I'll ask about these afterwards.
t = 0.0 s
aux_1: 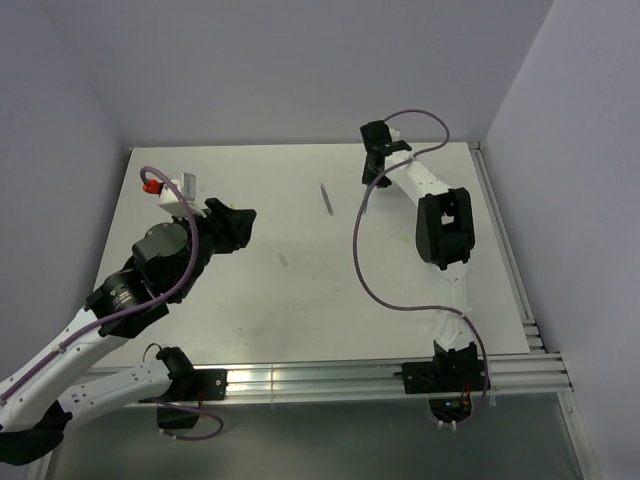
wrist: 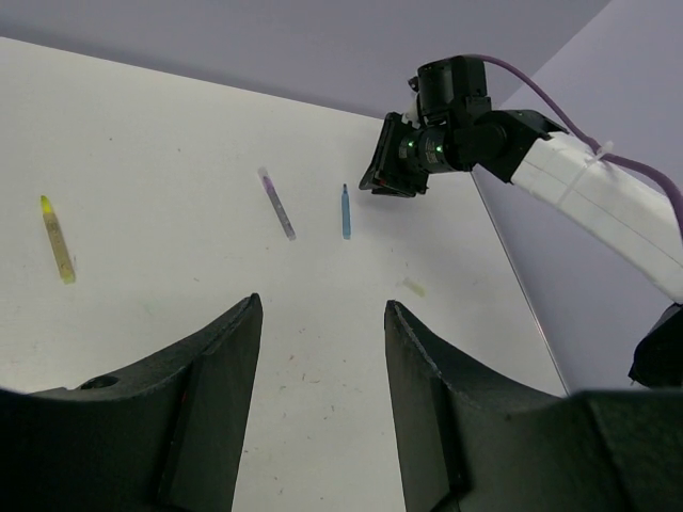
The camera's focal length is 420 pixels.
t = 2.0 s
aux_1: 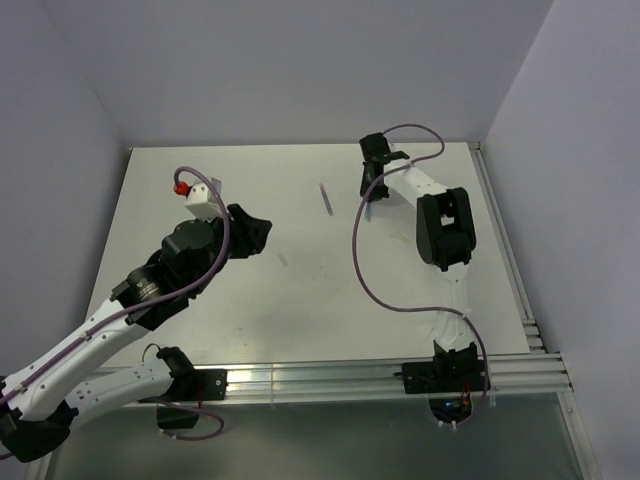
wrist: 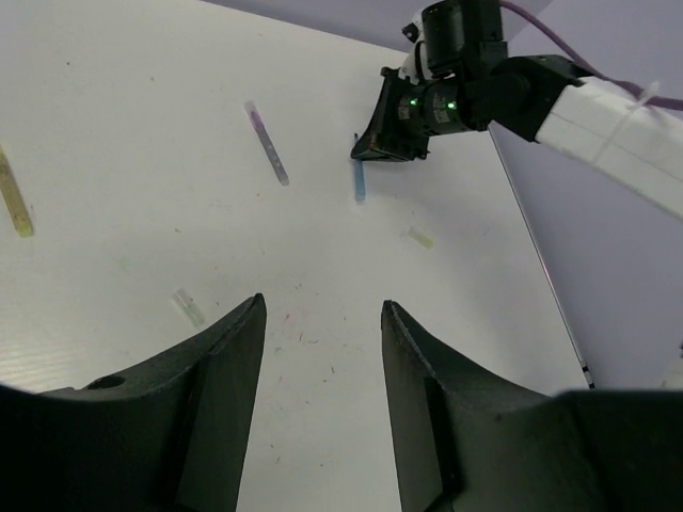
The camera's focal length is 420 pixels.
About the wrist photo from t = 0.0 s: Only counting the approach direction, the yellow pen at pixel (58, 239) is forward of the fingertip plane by 21.2 cm.
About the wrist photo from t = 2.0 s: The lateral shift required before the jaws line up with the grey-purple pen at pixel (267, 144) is 9.2 cm left.
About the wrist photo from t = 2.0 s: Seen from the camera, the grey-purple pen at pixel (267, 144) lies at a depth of 53.3 cm.
